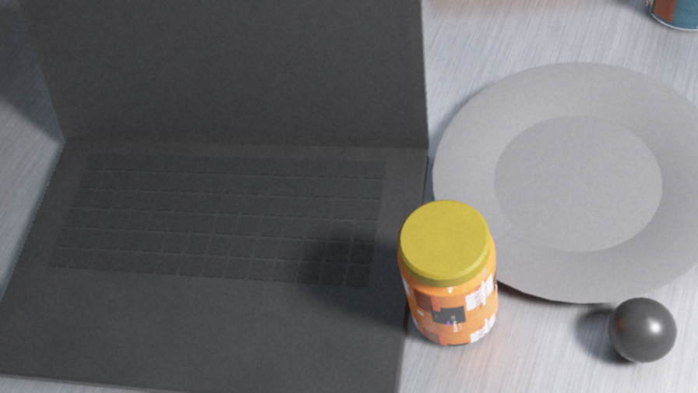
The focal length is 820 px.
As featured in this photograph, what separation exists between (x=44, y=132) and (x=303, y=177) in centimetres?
26.6

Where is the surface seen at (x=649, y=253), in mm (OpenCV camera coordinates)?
(212, 40, 581)

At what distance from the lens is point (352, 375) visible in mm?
569

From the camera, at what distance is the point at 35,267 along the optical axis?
2.182 ft

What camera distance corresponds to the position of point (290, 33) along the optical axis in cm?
62.8

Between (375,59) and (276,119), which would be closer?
(375,59)

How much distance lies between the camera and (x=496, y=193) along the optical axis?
0.636m

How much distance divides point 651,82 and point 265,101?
30.9 cm

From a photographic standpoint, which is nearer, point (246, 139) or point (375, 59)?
point (375, 59)

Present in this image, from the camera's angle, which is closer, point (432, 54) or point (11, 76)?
point (432, 54)

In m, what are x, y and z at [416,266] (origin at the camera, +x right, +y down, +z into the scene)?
(0.041, 0.042, 0.500)

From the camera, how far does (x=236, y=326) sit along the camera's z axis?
23.81 inches

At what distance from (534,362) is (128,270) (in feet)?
1.039

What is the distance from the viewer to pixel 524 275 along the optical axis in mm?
585

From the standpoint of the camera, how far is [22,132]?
30.13 inches

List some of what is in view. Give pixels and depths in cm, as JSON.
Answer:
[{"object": "ball", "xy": [642, 330], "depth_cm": 52.1}, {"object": "jar", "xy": [449, 271], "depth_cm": 49.4}, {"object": "plate", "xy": [579, 179], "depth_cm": 63.0}, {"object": "laptop", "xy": [223, 196], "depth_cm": 67.0}]

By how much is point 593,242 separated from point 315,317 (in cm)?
20.9

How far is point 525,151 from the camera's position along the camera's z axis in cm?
65.3
